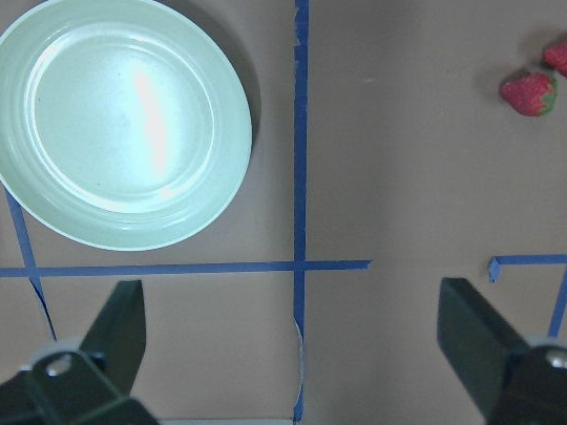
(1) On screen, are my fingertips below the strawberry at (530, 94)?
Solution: yes
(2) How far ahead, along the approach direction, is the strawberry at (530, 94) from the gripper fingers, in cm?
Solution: 20.0
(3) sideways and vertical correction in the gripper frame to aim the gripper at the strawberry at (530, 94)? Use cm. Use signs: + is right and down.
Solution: 17.5, -5.3
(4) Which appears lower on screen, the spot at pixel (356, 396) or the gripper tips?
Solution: the spot at pixel (356, 396)
